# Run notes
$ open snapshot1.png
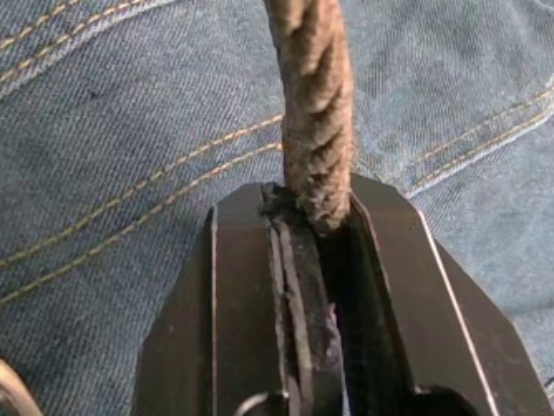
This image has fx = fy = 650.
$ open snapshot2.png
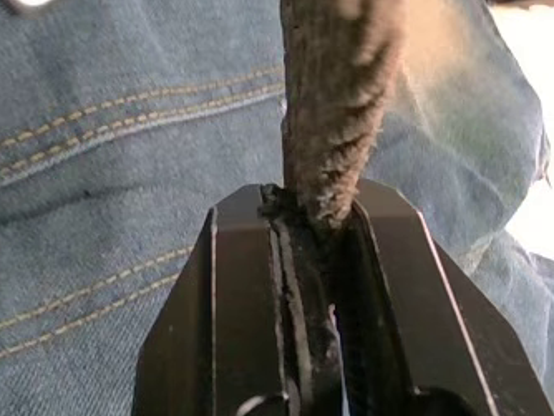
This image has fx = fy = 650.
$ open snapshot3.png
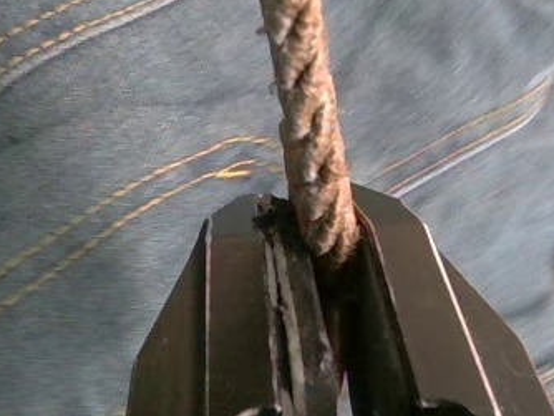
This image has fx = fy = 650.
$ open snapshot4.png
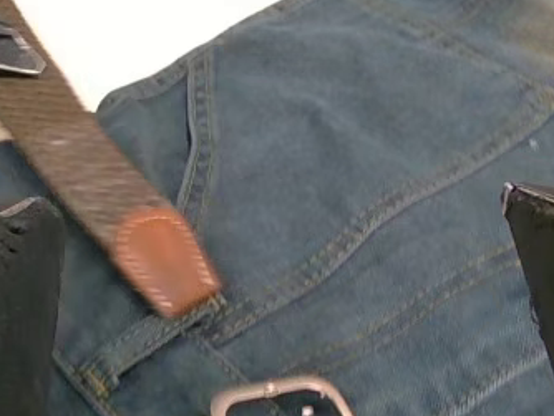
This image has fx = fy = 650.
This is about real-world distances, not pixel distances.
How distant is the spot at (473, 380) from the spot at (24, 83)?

7 inches

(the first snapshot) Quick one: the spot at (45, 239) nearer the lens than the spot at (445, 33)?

Yes

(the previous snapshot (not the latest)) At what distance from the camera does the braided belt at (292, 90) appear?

3 inches

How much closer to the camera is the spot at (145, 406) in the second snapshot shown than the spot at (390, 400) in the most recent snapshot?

6 inches

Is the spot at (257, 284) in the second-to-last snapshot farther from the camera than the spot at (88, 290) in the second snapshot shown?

No

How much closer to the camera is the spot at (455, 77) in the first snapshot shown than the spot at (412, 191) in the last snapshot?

2 inches

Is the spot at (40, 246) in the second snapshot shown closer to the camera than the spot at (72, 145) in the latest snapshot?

Yes

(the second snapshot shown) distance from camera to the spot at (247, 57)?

9 inches

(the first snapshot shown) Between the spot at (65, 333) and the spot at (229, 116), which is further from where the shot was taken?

The spot at (229, 116)

